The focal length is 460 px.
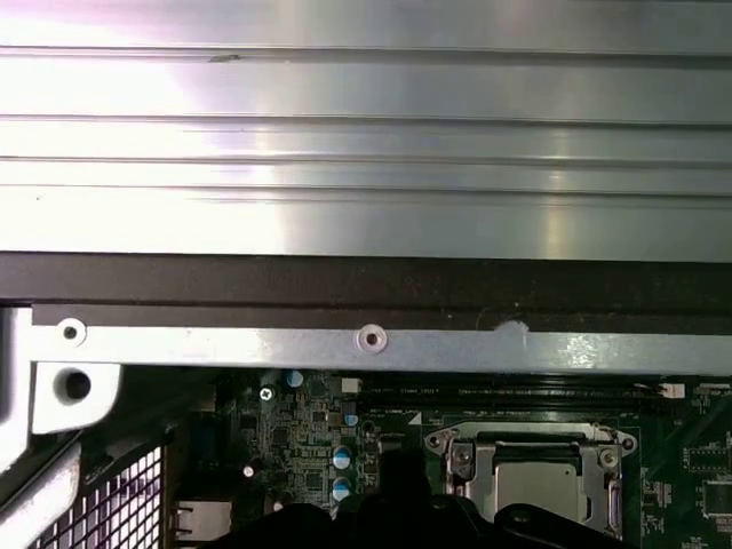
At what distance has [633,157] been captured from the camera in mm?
244

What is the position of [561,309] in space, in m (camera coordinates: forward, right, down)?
(0.074, 0.032, 0.005)

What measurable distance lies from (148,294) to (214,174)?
19.0 cm

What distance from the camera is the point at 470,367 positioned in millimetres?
74

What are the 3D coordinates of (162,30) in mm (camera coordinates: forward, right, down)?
(251, -112, -140)

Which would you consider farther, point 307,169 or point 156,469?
point 307,169

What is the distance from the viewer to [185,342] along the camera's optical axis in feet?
0.246

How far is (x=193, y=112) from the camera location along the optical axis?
0.820 feet

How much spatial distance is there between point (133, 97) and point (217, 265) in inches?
8.92

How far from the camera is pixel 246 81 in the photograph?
0.251 m

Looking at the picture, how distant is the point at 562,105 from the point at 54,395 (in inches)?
10.23

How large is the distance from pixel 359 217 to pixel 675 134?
0.177 metres

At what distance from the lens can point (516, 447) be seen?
8.49 inches

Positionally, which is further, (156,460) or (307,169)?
(307,169)

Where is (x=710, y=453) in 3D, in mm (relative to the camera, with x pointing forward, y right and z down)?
(219, 169, 84)

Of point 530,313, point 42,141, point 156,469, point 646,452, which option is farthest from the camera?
point 42,141

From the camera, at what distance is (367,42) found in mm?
249

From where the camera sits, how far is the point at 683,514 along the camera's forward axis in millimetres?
217

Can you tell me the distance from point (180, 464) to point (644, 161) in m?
0.279

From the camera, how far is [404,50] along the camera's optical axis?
9.78 inches

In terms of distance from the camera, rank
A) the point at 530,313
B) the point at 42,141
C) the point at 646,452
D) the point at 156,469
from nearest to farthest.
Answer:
the point at 530,313 < the point at 156,469 < the point at 646,452 < the point at 42,141

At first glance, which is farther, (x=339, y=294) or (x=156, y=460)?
(x=156, y=460)

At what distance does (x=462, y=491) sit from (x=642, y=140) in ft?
0.680
